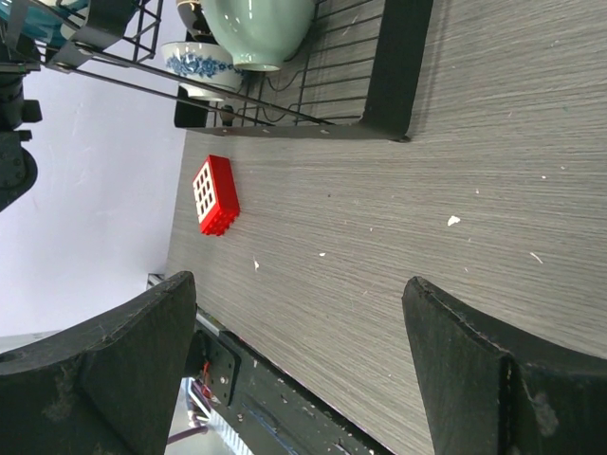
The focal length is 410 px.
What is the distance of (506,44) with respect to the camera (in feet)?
0.925

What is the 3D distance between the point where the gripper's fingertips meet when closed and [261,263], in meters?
0.365

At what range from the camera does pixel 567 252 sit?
0.239 meters

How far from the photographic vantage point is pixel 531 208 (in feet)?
0.848

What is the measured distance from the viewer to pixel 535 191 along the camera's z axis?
0.257 metres

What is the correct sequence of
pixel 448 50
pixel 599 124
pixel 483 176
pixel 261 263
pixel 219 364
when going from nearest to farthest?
pixel 599 124
pixel 483 176
pixel 448 50
pixel 261 263
pixel 219 364

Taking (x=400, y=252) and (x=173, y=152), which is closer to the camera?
(x=400, y=252)

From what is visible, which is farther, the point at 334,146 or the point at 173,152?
the point at 173,152

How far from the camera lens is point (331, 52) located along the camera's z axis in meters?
0.433

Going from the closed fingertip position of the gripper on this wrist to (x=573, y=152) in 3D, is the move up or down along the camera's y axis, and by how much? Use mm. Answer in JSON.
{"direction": "up", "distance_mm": 65}

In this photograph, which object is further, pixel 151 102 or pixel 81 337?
pixel 151 102

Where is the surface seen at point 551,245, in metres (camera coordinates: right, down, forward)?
(0.151, 0.011, 0.247)

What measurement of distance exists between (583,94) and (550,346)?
0.222 metres

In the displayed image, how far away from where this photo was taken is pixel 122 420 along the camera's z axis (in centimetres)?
8.9

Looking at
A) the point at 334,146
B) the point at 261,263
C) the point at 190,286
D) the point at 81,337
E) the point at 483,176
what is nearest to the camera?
the point at 81,337

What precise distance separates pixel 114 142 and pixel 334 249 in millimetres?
557

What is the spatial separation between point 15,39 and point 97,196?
0.501 metres

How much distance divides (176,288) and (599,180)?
0.236 m

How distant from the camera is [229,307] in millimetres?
562

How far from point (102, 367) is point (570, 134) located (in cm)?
27.2

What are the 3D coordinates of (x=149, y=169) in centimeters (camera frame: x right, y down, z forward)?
(-30.4, -11.5, 81.3)

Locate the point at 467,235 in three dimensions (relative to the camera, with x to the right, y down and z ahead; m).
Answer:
(0.117, 0.006, 0.292)

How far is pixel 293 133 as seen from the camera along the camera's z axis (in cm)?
41.9

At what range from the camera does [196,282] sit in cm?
66.0

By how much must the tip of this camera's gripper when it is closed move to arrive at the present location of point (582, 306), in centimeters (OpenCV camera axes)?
(16.1, 2.5, 8.1)

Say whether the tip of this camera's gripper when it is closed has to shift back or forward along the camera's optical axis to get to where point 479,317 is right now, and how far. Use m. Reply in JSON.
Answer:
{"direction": "back", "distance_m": 0.050}

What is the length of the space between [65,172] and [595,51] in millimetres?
770
